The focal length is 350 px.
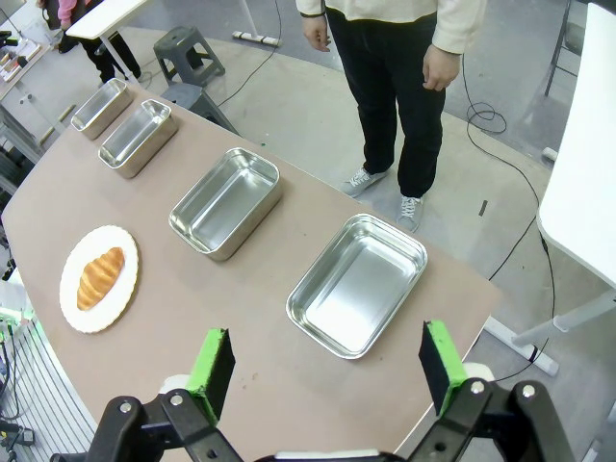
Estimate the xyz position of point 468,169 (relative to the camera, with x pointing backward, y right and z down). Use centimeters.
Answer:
(-155.7, 78.1, -33.4)

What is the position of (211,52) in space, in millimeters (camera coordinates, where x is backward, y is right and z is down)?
(-2041, -653, -1247)

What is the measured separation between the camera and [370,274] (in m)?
0.508

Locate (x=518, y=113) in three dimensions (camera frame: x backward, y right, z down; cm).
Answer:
(-164.0, 119.5, -71.3)

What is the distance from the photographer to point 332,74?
203.9cm

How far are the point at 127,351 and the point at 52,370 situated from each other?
0.439 meters

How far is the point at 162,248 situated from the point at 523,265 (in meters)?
1.398

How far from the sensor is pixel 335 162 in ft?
5.710

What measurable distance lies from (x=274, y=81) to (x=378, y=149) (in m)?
1.096

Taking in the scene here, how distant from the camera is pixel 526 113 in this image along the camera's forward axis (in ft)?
5.349

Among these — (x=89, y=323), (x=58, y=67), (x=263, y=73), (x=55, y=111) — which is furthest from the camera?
(x=58, y=67)

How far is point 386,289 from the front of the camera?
0.495m

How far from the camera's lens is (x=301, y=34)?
2.303m

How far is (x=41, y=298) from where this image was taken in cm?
62.0

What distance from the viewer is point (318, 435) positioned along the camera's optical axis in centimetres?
42.3

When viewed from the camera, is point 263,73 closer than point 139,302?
No

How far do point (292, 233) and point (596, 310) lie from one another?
28.91 inches

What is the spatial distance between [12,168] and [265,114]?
219.5 cm

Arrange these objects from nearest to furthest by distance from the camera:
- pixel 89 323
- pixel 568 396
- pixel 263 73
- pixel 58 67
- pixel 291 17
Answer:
pixel 89 323 < pixel 568 396 < pixel 263 73 < pixel 291 17 < pixel 58 67

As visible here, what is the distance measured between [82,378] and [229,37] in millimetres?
2723

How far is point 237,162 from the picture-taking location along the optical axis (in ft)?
2.002

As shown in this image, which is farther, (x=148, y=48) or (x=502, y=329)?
(x=148, y=48)

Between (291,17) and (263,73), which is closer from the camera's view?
(263,73)
